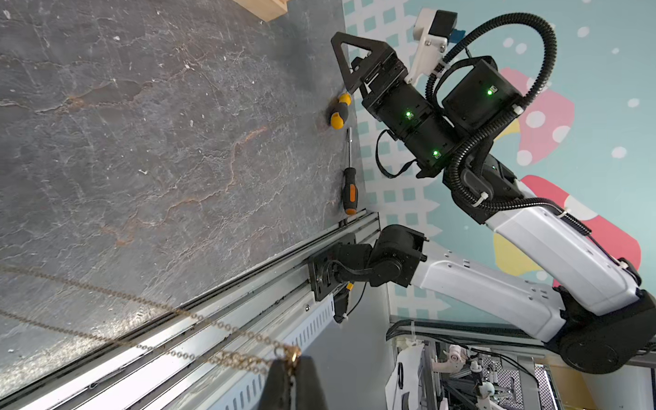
Query: What margin of depth does the point at [417, 93] have over the point at [243, 189]?
Result: Close to 0.062 m.
Query: Now find how far the point at [417, 93] is from the point at [181, 187].
Result: Somewhere around 0.317 m.
Query: Of the point at [389, 64] and the point at [194, 109], is the latter farther from the camera? Answer yes or no.
Result: no
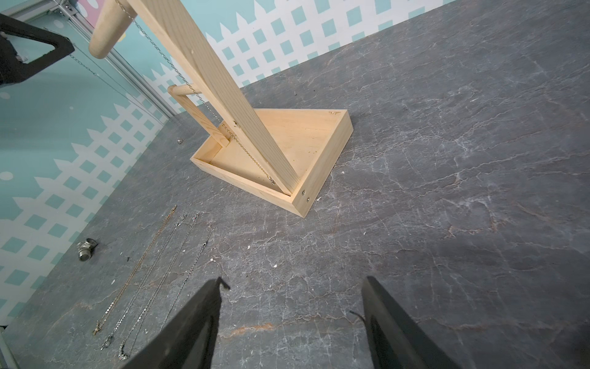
Query: What margin of depth does the point at [441, 90] have over the point at [446, 306]?
Result: Close to 0.122 m.
Query: Now find how far the point at [441, 90] is from the point at [447, 200].
Result: Somewhere around 0.164 m.
Query: Of the point at [422, 61] and the point at [447, 200], is the latter farther from the camera? Answer yes or no.
Result: no
